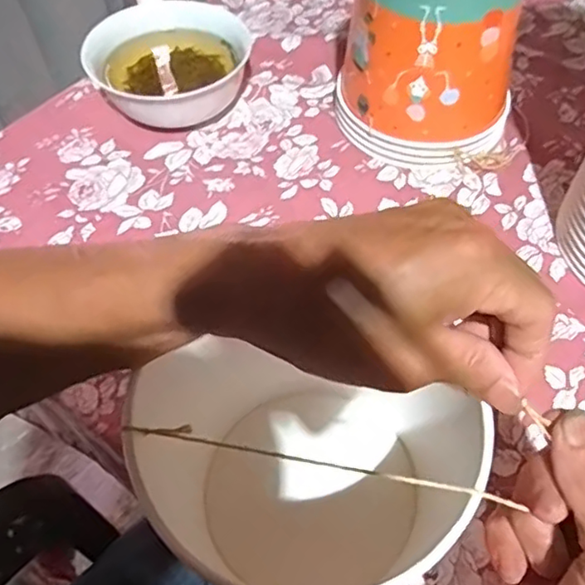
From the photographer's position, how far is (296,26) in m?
0.674

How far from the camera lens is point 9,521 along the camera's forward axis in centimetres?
52.7

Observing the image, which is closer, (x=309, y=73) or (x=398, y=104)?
(x=398, y=104)

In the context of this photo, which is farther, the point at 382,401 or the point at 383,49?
the point at 383,49

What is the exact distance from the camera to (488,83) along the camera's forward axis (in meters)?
0.489

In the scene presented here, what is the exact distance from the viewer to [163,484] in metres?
0.371

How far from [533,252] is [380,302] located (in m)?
0.314

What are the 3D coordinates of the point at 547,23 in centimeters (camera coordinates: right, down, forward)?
(29.5, -31.1, 67.1)

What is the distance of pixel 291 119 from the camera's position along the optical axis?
584 millimetres

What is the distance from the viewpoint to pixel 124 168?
554 millimetres

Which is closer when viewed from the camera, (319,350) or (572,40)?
(319,350)

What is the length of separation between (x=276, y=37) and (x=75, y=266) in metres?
0.493

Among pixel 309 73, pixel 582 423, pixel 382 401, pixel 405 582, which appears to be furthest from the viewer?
pixel 309 73

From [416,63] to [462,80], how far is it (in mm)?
41

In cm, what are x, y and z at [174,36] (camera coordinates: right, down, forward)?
(-11.2, -24.6, 58.7)

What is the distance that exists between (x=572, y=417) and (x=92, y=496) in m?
1.140

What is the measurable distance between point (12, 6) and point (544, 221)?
3.955ft

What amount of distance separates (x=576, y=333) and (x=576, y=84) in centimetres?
31.8

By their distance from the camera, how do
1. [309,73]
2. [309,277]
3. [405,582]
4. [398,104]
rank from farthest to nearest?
[309,73]
[398,104]
[405,582]
[309,277]

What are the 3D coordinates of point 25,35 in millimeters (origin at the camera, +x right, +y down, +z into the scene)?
(-551, -533, 1289)

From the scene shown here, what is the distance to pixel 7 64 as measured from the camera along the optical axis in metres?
1.290

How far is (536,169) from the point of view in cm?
53.5

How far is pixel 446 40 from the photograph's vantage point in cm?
45.1
